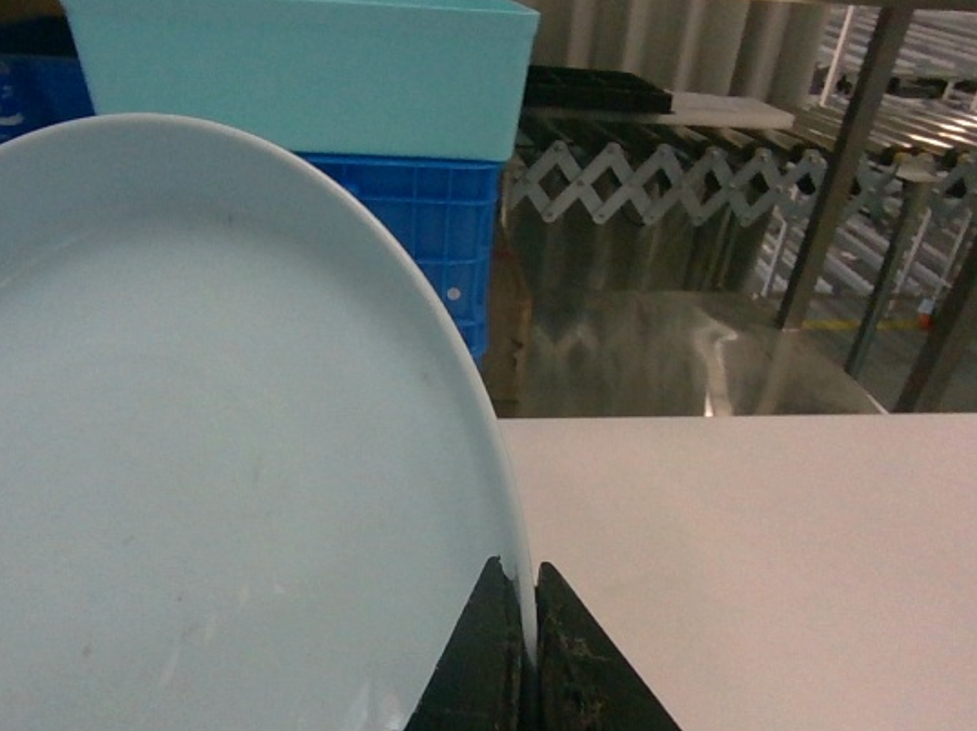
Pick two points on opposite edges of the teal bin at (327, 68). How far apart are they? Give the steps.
Actual size ≈ 30.4 cm
Endpoints: (79, 51), (522, 82)
Size in the image = sqrt((522 - 79)^2 + (82 - 51)^2) = 444 px
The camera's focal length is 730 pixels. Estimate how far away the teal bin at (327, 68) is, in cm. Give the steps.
Distance = focal length * actual size / size in the image = 730 * 30.4 / 444 = 50.0 cm
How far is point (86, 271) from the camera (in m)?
0.148
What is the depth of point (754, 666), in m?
0.433
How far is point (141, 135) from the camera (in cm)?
12.8
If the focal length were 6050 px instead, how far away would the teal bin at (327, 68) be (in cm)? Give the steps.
Distance = focal length * actual size / size in the image = 6050 * 30.4 / 444 = 414.2 cm
